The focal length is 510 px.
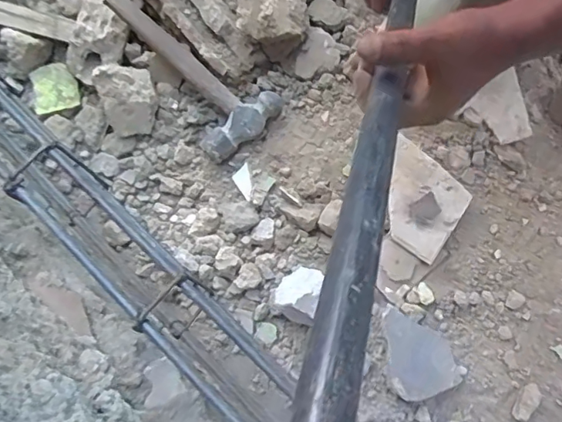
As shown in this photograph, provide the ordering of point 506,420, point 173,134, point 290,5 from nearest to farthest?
point 506,420, point 290,5, point 173,134

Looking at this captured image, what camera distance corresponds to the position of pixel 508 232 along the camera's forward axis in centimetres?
75.6

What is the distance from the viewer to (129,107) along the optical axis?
841mm

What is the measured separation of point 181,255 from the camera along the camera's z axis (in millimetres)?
779

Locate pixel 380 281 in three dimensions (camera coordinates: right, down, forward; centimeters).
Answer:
(15.0, 10.3, 74.3)

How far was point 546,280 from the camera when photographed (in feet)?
2.40

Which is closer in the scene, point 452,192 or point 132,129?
point 452,192

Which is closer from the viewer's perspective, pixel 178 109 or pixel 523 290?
pixel 523 290

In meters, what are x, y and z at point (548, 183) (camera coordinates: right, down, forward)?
(0.432, -0.044, 0.764)

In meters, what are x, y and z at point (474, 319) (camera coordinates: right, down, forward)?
(0.288, 0.160, 0.724)

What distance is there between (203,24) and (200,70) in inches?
2.93

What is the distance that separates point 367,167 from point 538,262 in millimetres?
564

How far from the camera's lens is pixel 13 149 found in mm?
829

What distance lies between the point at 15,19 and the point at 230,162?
0.44 meters

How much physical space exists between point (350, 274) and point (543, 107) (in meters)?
0.70

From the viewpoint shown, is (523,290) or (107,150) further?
(107,150)

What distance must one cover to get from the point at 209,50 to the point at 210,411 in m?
0.55

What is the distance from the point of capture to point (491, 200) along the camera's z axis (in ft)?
2.51

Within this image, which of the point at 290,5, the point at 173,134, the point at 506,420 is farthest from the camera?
the point at 173,134

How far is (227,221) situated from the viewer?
811mm

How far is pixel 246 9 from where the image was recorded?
809 millimetres

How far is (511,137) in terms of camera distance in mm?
763

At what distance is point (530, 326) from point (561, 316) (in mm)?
53
